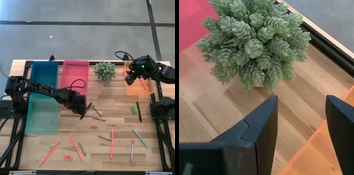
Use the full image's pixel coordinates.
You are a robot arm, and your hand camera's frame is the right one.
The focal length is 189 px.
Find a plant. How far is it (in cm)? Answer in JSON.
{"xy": [252, 37], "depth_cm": 22.4}
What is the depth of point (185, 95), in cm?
31.7
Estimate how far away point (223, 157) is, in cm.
3.6
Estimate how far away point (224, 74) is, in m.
0.246
